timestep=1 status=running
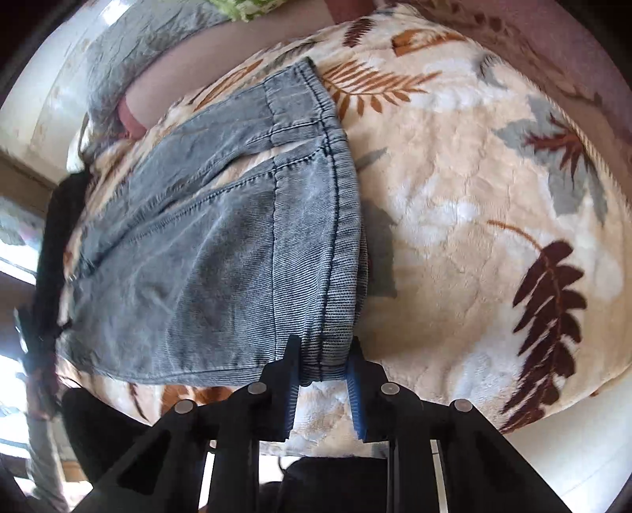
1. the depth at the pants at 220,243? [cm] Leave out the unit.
17.6
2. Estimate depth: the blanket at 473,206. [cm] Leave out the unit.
13.0
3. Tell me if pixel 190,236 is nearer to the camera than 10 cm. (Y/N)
N
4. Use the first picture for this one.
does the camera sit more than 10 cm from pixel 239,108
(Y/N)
Y
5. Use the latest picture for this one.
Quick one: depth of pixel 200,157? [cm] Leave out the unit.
24.4
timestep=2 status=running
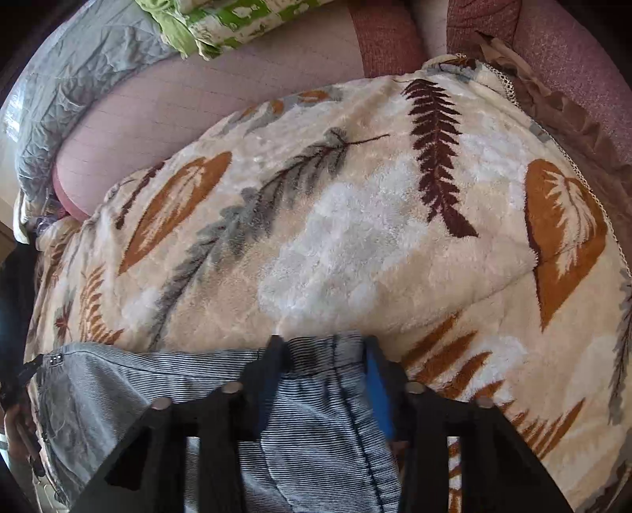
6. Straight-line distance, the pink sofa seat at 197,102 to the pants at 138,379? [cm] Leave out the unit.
33.5
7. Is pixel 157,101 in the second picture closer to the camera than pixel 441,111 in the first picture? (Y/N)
N
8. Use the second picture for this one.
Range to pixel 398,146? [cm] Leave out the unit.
16.2
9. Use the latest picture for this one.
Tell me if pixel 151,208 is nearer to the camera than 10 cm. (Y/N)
N
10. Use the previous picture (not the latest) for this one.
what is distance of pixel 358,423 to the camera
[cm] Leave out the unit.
6.8
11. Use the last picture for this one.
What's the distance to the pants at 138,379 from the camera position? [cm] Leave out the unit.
12.6
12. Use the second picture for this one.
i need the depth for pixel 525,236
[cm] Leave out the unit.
11.6
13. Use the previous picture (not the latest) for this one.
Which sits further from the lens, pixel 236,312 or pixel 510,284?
pixel 236,312
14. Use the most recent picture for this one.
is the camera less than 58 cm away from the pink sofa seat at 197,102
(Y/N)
Y
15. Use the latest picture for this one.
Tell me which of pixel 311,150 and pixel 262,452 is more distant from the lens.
pixel 311,150
